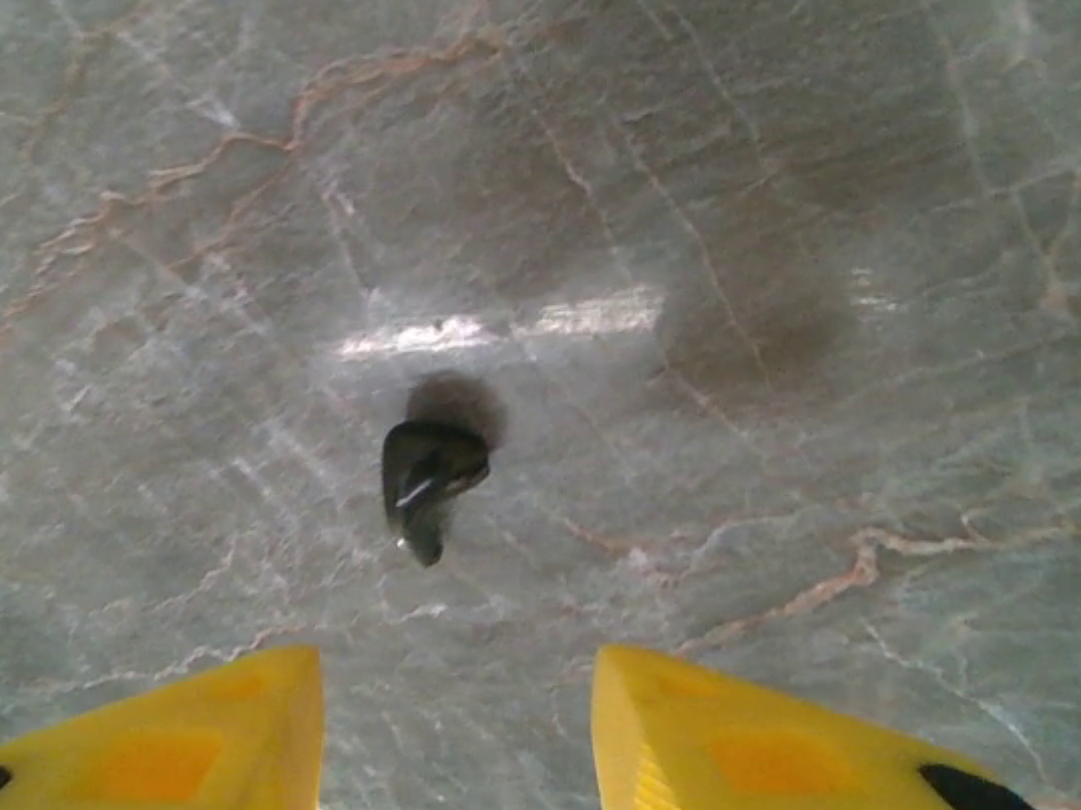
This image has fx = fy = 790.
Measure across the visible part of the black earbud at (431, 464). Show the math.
True span ≈ 2.0 cm
Edge pixels: (394, 529), (455, 423)
Apparent span = √((455 − 394)² + (529 − 423)²) = 122 px
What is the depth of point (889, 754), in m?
0.065
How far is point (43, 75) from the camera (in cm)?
10.8
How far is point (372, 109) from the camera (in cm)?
9.7
